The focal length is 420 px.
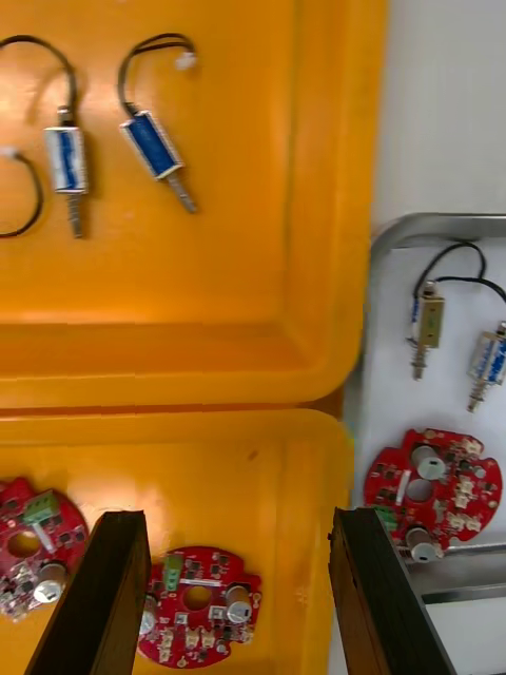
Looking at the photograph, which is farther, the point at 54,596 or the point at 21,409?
the point at 54,596

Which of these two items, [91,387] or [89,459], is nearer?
[91,387]

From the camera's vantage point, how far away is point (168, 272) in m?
0.231

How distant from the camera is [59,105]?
0.203 metres

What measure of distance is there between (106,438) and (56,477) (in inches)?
3.97

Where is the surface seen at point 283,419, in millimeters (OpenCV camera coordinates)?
(18, 42, 189)

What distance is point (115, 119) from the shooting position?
8.18 inches

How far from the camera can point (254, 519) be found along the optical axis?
28.0 centimetres

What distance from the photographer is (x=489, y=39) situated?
0.716 feet

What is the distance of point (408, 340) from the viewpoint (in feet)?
0.841

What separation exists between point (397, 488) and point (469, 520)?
0.177ft

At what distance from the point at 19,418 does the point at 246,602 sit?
0.648 feet

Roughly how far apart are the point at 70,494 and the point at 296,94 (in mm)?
268

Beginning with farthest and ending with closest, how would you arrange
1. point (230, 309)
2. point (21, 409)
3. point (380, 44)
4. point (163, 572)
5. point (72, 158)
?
point (163, 572)
point (230, 309)
point (72, 158)
point (21, 409)
point (380, 44)

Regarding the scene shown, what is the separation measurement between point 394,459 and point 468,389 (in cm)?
6.7

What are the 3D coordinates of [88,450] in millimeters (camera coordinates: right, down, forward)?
(-95, 76, 253)

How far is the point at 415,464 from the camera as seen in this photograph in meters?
0.262

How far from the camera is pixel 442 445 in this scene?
26.9cm

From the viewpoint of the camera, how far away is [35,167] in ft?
0.685

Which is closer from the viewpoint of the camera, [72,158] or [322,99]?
[322,99]

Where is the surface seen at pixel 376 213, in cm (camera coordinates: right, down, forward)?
(7.6, -6.5, 23.5)

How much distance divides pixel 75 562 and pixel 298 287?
229 mm

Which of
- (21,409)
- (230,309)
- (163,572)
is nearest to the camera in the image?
(21,409)
